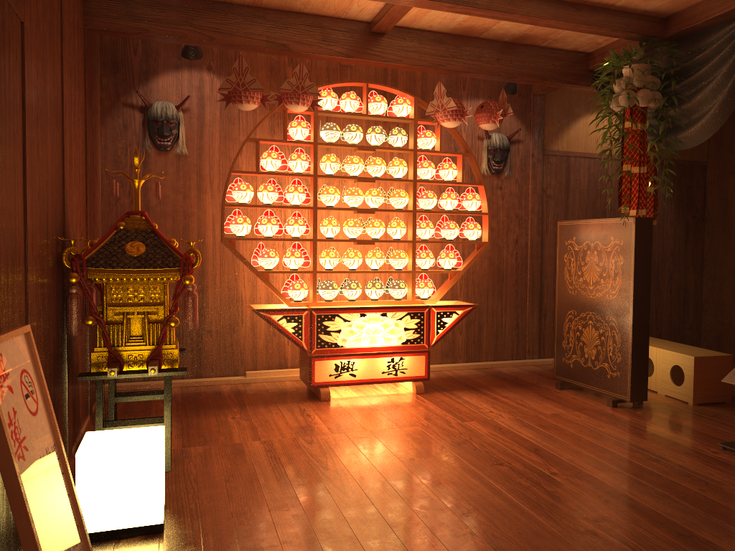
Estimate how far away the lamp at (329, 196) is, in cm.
444.0
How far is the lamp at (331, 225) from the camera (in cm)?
445.1
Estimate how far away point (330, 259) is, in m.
4.39
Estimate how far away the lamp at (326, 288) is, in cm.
447.8
